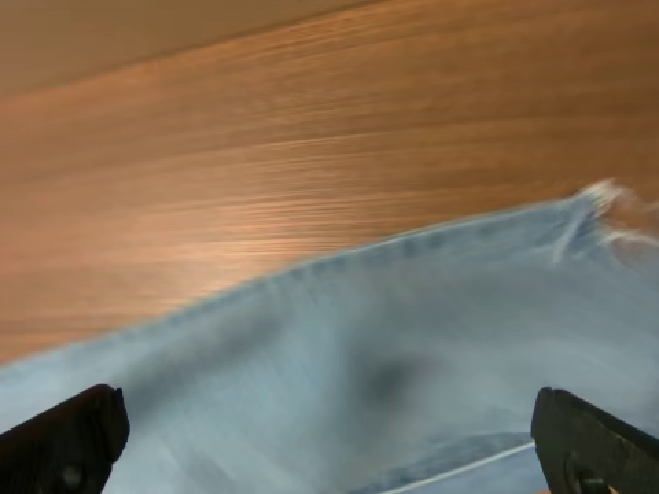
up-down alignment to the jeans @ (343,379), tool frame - 10.7 cm down
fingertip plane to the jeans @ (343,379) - 13.1 cm
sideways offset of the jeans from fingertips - 0.8 cm right
